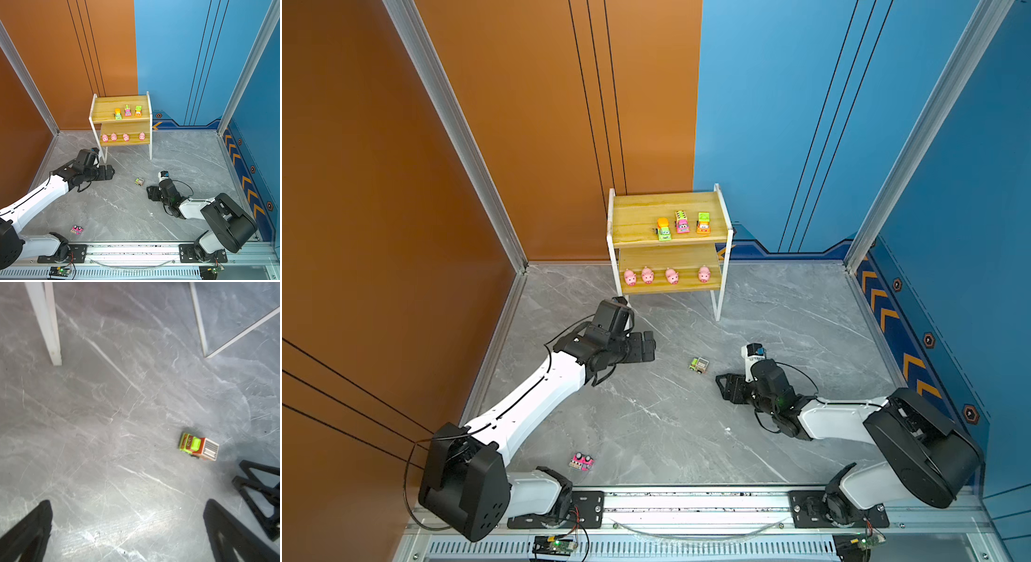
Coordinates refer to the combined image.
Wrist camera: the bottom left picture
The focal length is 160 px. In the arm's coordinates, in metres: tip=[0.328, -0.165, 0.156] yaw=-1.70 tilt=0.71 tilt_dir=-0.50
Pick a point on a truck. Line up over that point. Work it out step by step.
Truck: at (199, 448)
Going straight down, the gripper lands at: (98, 475)
Offset right in the image ≈ 0.154 m
Offset up in the image ≈ 0.035 m
Image right, in the arm's axes = (cos(yaw), sin(yaw)) = (cos(-1.70), sin(-1.70)) = (-0.129, -0.992)
Image up, in the arm's axes = (-sin(yaw), cos(yaw)) = (0.992, -0.129)
Move = offset right * image right + offset up * image up = 0.154 * (-0.129, -0.992) + 0.035 * (0.992, -0.129) = (0.015, -0.157) m
Target = tip + move = (0.328, -0.165) + (0.015, -0.157) = (0.343, -0.322) m
Length of the move = sqrt(0.015^2 + (-0.157)^2) = 0.158 m
Lined up to begin with (within 0.02 m)? 0.158 >= 0.02, so no
